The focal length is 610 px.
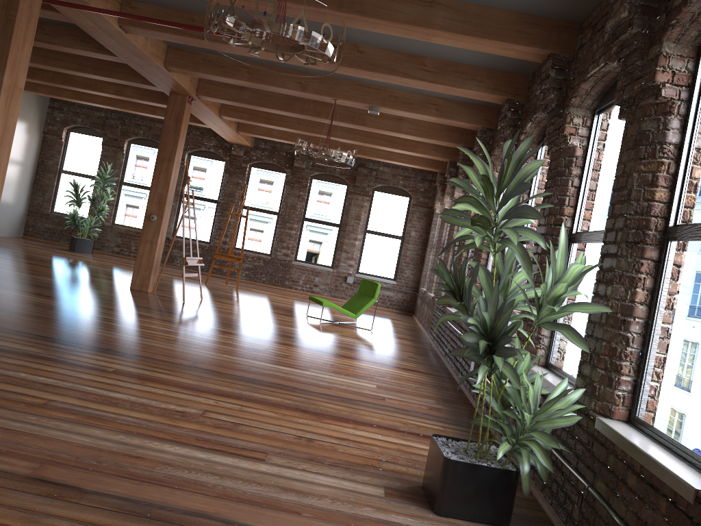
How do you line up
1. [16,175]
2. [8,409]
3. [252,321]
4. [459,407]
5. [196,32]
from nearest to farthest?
[8,409]
[459,407]
[196,32]
[252,321]
[16,175]

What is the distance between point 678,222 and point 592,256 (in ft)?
3.44

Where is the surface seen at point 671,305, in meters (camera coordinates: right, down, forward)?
(1.58, 0.35, 2.99)

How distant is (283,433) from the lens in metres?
4.05

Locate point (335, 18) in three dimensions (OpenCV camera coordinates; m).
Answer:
(-0.08, -1.18, 3.31)

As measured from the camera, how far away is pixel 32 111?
13.7m

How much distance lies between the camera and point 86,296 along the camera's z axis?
25.7ft

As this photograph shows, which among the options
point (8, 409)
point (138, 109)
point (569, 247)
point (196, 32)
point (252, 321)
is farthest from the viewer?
point (138, 109)

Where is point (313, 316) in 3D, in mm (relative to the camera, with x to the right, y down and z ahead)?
(-624, 1368, 10147)

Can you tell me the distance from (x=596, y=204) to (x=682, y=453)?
6.86 ft

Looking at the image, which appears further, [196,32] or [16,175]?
[16,175]

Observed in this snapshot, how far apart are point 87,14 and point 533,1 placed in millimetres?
4347

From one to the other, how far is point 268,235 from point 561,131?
33.5 feet

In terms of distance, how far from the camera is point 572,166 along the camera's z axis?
15.3 feet

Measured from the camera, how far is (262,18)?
311cm

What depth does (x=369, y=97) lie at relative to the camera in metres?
7.77

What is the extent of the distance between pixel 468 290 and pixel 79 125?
43.3 feet

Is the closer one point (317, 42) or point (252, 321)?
point (317, 42)

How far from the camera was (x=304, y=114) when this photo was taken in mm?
9268

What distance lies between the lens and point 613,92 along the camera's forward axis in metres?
4.32

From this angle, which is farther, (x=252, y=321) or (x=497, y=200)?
(x=252, y=321)

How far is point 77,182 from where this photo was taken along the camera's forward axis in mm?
13468

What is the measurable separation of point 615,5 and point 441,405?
12.3 feet
